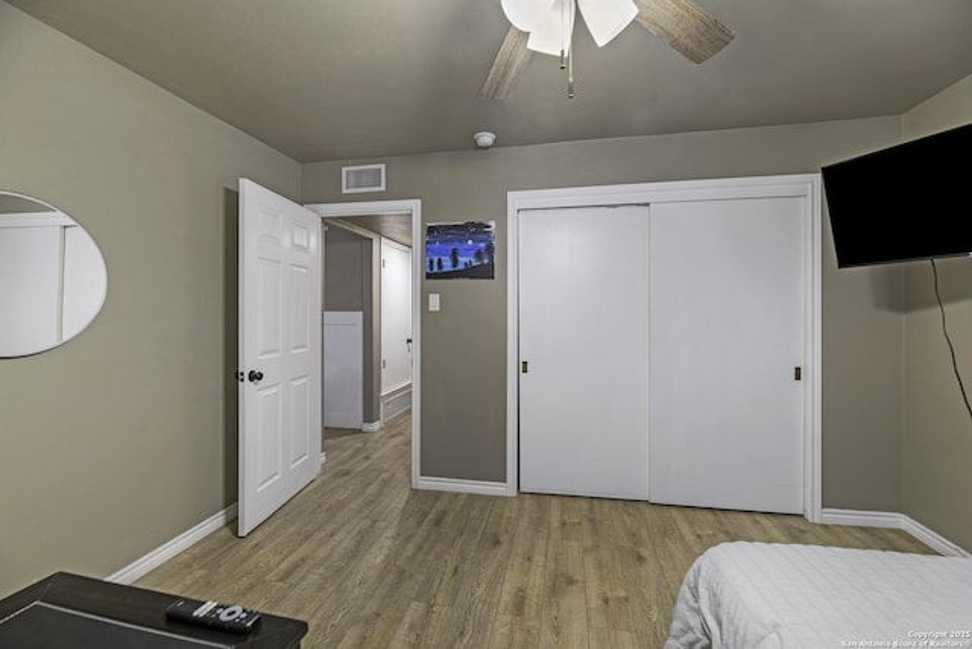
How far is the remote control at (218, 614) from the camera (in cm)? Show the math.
Edges: (168, 607), (258, 623)
Physical span across the view ≈ 20.7 cm
Span in the image = √((258 - 168)² + (623 - 607)²) = 91 px
Focal length ≈ 450 px
Distance = focal length · physical span / span in the image = 450 · 20.7 / 91 = 102.4 cm
